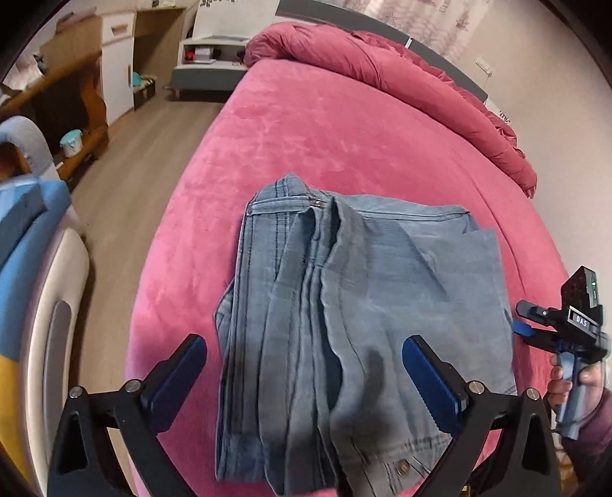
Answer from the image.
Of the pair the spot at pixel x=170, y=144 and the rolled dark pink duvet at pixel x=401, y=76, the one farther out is the spot at pixel x=170, y=144.
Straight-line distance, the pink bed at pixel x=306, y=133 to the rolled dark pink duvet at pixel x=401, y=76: 66cm.
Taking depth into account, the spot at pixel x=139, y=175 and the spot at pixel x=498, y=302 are 112cm apart.
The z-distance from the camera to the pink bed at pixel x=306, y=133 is 30cm.
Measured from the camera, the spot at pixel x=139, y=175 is 73cm away.
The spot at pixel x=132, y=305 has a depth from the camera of 52cm.
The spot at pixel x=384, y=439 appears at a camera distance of 11cm.
